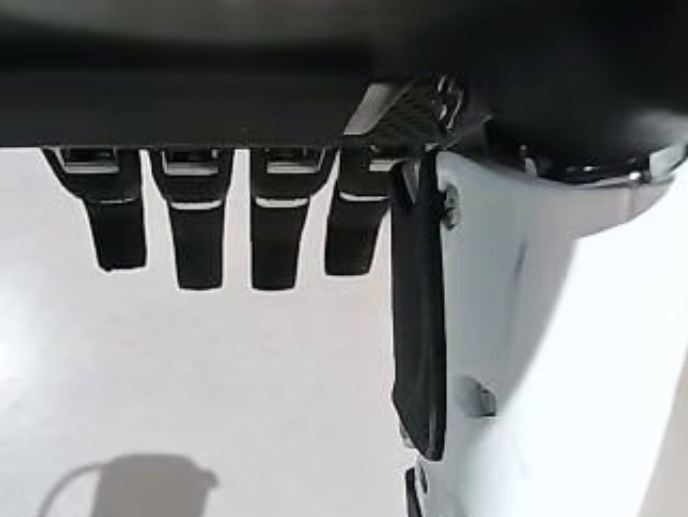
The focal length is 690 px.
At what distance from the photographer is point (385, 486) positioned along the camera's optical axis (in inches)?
22.07

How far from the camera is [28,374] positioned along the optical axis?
52.7cm

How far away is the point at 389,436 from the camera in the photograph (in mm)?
580

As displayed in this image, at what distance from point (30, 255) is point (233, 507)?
0.278 m

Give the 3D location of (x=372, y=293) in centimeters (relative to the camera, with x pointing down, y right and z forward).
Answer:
(3.3, 2.4, 64.0)

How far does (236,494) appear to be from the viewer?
0.526 meters

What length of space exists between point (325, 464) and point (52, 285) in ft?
0.910

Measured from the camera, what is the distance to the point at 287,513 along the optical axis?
1.738 feet

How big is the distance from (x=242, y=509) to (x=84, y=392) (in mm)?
159

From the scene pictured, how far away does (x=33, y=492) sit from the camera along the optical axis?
0.486 m

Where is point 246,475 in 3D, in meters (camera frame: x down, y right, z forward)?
(0.174, -0.078, 0.535)

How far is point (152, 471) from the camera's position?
1.698ft

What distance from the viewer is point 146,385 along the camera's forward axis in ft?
1.798

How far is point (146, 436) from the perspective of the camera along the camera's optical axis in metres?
0.528

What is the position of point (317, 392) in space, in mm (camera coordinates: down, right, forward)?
(114, -23, 583)

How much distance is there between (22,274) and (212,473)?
0.775 feet
